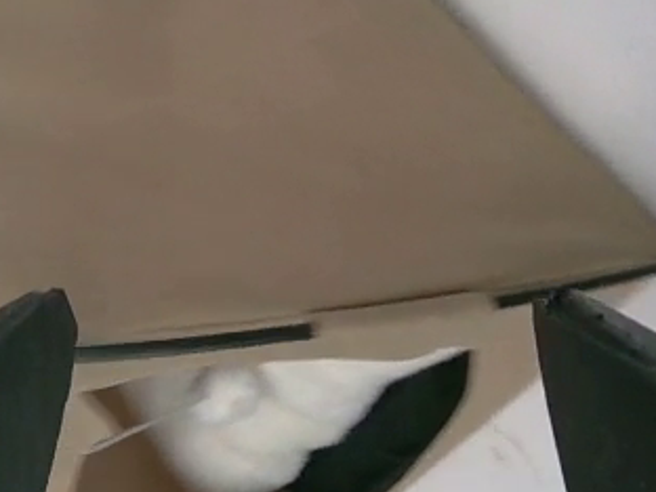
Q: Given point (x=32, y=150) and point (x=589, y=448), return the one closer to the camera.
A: Point (x=589, y=448)
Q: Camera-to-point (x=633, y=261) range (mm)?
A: 363 mm
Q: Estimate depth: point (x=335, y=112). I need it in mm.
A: 387 mm
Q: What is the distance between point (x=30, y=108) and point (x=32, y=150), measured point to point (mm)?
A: 21 mm
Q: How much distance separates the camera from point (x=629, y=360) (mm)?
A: 107 mm
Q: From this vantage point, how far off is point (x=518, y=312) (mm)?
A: 351 mm
